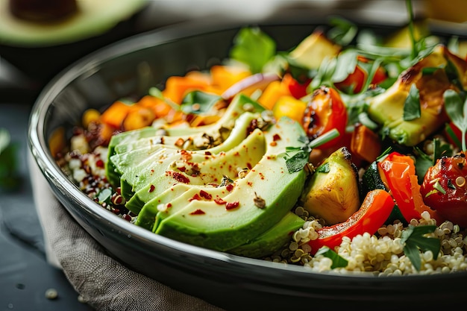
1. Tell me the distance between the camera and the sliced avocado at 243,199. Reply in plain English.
In camera coordinates, the sliced avocado at 243,199 has a depth of 17.0 in.
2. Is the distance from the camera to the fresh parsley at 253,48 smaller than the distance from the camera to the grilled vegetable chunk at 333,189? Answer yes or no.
no
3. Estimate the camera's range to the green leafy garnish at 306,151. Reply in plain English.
The green leafy garnish at 306,151 has a depth from the camera of 18.4 in.
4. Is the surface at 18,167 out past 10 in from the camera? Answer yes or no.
yes
